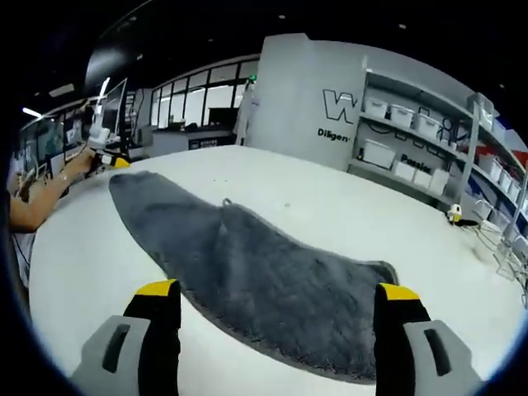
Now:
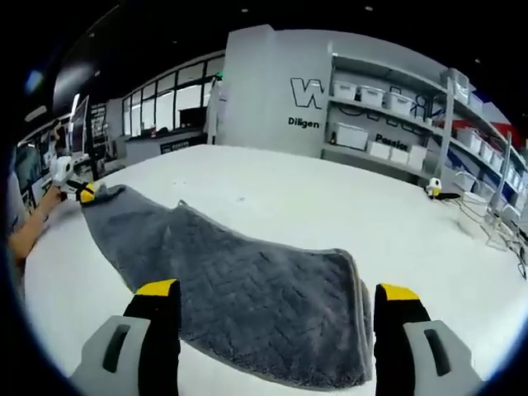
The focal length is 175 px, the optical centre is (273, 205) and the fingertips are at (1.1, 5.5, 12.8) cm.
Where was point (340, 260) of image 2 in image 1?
[384, 272]
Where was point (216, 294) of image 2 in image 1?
[277, 296]
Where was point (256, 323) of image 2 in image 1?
[318, 323]
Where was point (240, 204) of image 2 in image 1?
[285, 209]
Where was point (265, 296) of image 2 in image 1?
[323, 299]
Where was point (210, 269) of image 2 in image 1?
[268, 271]
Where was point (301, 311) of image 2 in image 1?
[354, 313]
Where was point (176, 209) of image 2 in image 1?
[225, 207]
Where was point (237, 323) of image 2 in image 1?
[300, 323]
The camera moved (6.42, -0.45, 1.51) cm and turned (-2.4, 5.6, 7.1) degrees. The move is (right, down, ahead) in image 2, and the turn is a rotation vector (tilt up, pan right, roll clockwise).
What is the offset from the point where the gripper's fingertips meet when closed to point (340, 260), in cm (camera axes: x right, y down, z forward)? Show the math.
Match in image 1: (384, 272)
Lens distortion: too large to triangulate
Depth ≈ 21.3 cm
Right of the camera ≈ 8.9 cm
Down from the camera ≈ 7.4 cm
Offset = (right, down, depth) − fingertips = (8.9, 7.4, 21.3) − (1.1, 5.5, 12.8) = (7.8, 1.9, 8.5) cm
Between the fingers? no
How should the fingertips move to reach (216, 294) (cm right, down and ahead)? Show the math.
Match in image 1: (277, 296)
Lens distortion: too large to triangulate
Depth ≈ 17.3 cm
Right of the camera ≈ -6.4 cm
Down from the camera ≈ 10.2 cm
Offset = (right, down, depth) − fingertips = (-6.4, 10.2, 17.3) − (1.1, 5.5, 12.8) = (-7.5, 4.7, 4.5) cm
Between the fingers? no
